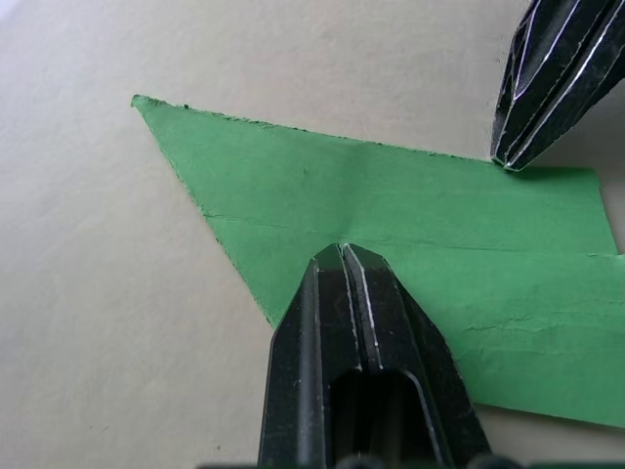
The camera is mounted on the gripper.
[request] How far off is pixel x=229, y=183 from whoever took this picture?
[reply] About 11.5 cm
[request] Between pixel x=173, y=360 and pixel x=231, y=62, which is nearer the lens?
[reply] Pixel x=173, y=360
[request] Let me know the depth of pixel x=182, y=360.
[reply] About 9.6 cm
[request] Depth to pixel x=161, y=209, please.
[reply] About 11.4 cm
[request] Report the point-to-point distance between pixel x=182, y=360 and pixel x=465, y=235.
[reply] About 8.1 cm
[request] From the camera, how far is pixel x=465, y=235?
[reply] About 10.5 cm
[request] From this vantage point, how far off is pixel x=331, y=146?
[reply] About 12.2 cm
